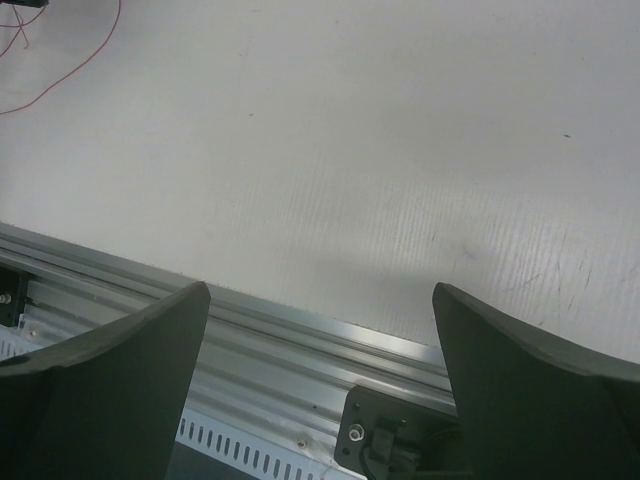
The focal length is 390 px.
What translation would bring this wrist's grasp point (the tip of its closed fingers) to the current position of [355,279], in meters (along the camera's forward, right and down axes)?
(0.188, 0.031, 0.012)

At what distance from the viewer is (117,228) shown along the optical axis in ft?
1.394

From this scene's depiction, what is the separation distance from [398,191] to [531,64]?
5.37 inches

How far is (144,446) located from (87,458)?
0.023m

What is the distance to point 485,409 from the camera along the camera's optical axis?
101 millimetres

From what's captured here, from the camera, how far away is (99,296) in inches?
16.95

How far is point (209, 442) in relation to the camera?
38.1cm

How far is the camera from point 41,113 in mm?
465

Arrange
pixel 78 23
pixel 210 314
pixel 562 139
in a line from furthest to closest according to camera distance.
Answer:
pixel 78 23
pixel 210 314
pixel 562 139

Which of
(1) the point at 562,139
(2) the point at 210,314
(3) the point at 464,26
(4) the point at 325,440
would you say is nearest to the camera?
(1) the point at 562,139

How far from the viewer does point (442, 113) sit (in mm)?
314

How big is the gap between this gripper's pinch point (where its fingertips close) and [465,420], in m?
0.066

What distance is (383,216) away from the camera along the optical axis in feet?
1.081

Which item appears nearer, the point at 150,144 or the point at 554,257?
the point at 554,257

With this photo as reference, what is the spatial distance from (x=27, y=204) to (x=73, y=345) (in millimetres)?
497

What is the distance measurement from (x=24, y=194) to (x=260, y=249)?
1.089 ft

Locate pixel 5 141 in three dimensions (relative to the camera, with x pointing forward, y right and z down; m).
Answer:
(0.485, -0.397, -0.130)

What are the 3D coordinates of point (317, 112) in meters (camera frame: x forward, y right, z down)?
(0.349, -0.003, -0.119)

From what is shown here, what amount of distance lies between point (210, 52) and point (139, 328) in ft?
1.203

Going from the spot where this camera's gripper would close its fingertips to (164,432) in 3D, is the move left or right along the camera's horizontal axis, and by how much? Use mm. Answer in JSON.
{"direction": "left", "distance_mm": 43}

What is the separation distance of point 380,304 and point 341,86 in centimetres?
19.3

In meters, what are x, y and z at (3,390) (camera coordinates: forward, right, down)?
(0.055, -0.045, 0.021)

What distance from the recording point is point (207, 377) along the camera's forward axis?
38.3 centimetres

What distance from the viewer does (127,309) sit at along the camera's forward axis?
0.417m

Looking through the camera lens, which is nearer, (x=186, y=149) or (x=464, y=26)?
(x=464, y=26)

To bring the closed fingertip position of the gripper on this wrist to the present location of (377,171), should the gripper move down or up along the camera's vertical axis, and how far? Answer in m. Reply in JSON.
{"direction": "up", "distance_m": 0.080}

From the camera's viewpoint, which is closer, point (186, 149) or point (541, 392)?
point (541, 392)
